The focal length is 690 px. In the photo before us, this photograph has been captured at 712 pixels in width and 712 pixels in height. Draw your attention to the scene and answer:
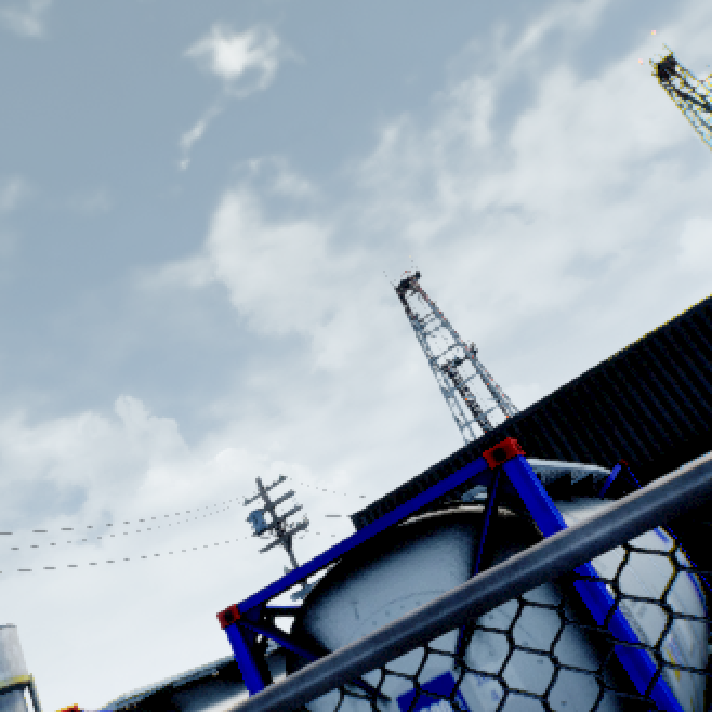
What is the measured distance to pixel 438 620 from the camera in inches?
52.7

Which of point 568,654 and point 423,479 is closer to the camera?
point 568,654

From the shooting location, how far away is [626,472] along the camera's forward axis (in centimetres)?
1090

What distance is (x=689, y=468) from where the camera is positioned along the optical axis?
1.21m

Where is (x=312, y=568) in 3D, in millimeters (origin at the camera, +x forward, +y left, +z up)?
(5579, 373, -1745)

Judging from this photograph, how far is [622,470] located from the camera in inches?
430

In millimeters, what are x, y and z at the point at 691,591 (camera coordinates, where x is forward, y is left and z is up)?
(8699, -4017, -2898)

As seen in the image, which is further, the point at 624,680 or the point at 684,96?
the point at 684,96

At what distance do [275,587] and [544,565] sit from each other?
15.8 feet

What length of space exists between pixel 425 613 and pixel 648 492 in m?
0.47

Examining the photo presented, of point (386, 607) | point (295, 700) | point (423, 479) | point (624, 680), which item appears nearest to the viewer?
point (295, 700)

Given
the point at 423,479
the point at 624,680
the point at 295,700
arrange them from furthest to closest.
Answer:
the point at 423,479 → the point at 624,680 → the point at 295,700

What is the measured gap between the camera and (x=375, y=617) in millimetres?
5368

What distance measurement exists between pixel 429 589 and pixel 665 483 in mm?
4303

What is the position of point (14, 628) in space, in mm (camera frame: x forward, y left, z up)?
(38436, 19923, -15977)

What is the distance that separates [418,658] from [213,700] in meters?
4.84

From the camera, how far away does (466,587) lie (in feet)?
4.39

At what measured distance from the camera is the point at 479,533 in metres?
5.11

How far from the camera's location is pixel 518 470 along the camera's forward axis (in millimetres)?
4985

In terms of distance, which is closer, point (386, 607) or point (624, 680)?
point (624, 680)

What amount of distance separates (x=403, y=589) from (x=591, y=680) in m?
1.40

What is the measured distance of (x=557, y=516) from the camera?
4882mm

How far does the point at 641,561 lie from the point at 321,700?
3.45m
